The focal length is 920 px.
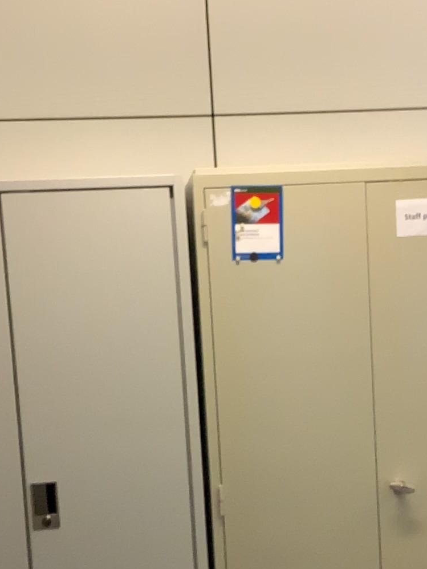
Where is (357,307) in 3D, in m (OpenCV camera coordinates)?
(0.42, 0.07, 2.65)

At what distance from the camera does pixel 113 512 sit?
2.58 metres

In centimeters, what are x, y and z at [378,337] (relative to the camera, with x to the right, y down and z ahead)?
(48, 15, 266)

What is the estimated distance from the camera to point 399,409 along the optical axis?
105 inches

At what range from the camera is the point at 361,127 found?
3169mm

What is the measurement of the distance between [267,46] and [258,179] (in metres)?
0.69

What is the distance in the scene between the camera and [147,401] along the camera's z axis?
257cm

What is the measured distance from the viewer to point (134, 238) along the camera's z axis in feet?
8.42

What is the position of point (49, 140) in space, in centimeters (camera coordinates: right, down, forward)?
(-53, -46, 307)

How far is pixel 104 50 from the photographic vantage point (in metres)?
3.09

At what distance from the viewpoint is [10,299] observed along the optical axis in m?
2.55

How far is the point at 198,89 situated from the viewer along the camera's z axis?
10.2 ft

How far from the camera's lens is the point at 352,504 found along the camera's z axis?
2.66m
